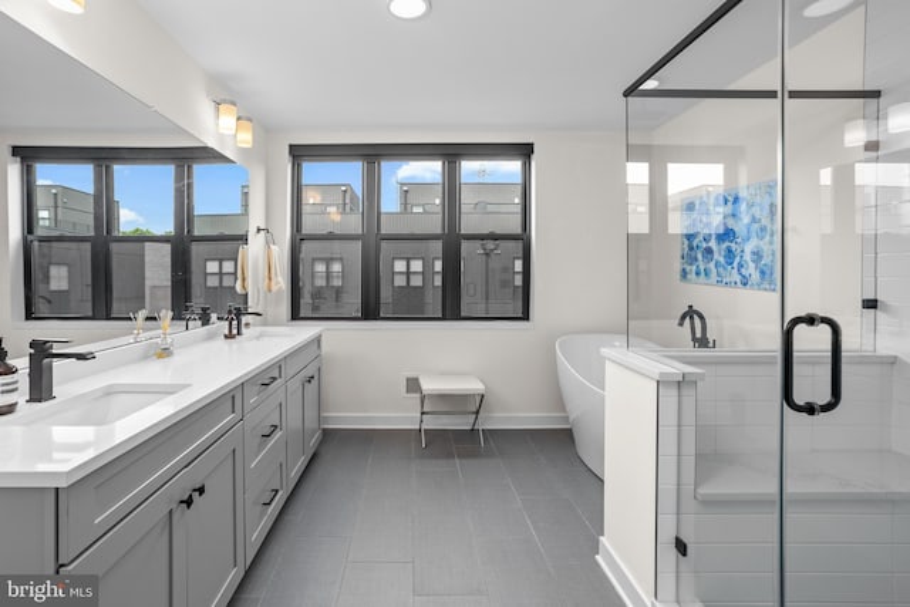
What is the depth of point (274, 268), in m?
3.975
